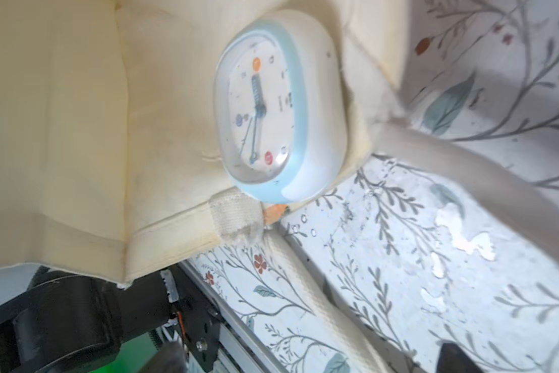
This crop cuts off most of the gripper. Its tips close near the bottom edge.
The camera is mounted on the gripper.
Are the gripper and the white alarm clock aligned to within 3 cm?
a) No b) Yes
a)
How far does the hand have to reach forward to get level with the white alarm clock?
a) 3.7 cm b) 7.9 cm c) 1.7 cm
b)
